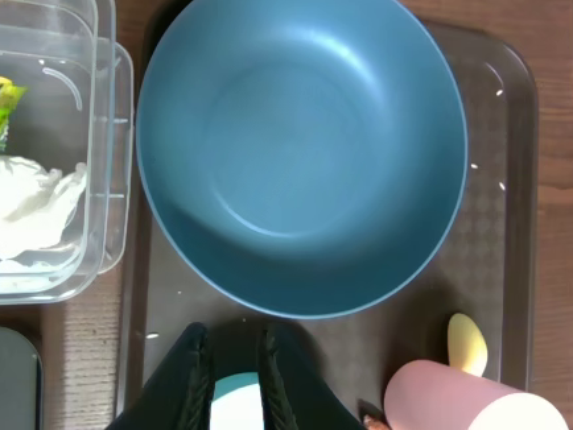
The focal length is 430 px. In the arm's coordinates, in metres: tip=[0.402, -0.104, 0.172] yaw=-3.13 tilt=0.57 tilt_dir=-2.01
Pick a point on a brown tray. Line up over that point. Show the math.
Brown tray: pixel (475, 280)
Spot straight below the gripper: (152, 263)
Gap right in the picture ≈ 0.244 m
Gap up in the picture ≈ -0.018 m
Picture right, in the arm's axes = (cos(yaw), sin(yaw)) = (cos(-3.13), sin(-3.13)) = (-1.000, -0.012)
Picture up, in the arm's axes = (-sin(yaw), cos(yaw)) = (0.012, -1.000)
Move = gap right × picture right + gap up × picture up = 0.244 × (-1.000, -0.012) + (-0.018) × (0.012, -1.000) = (-0.244, 0.015) m
Goal = tip + move = (0.402, -0.104) + (-0.244, 0.015) = (0.158, -0.089) m
Length of the move = √((-0.244)² + 0.015²) = 0.244 m
Already lined up (within 0.02 m)? 0.244 ≥ 0.02, so no
